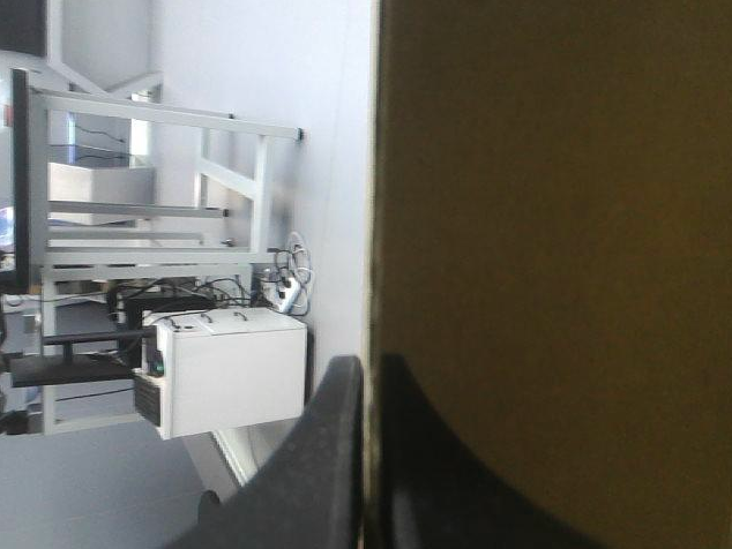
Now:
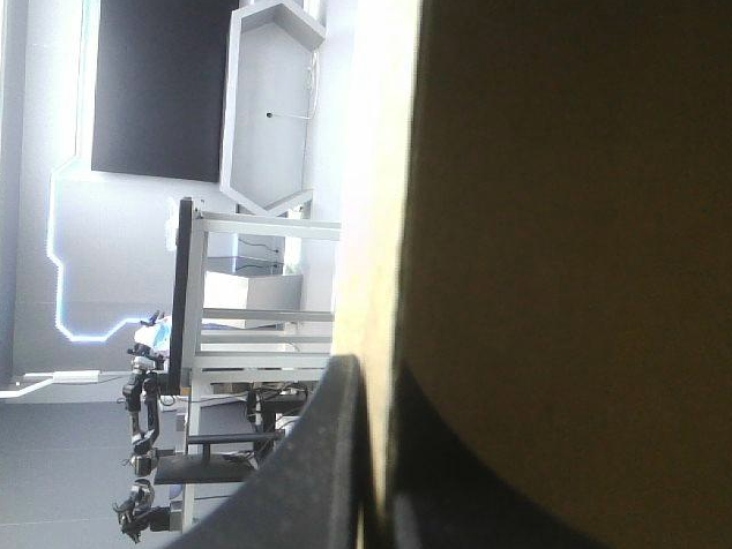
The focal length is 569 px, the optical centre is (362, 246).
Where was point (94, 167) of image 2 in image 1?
out of view
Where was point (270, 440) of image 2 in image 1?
[139, 338]
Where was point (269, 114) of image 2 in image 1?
out of view
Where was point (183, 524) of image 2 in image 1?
[45, 425]
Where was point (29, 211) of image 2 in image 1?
out of view
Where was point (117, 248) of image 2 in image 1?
out of view
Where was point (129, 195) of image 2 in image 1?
out of view
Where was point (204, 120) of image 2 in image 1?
out of view
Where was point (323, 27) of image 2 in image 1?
out of view
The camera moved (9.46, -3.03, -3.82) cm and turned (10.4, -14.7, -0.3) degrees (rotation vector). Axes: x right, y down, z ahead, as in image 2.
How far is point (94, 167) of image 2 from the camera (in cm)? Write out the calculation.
Same point in image 1: out of view, so can't triangulate
Depth by eye ≈ 462.4 cm
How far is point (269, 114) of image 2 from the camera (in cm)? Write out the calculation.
Same point in image 1: out of view, so can't triangulate
Depth by eye ≈ 518.6 cm
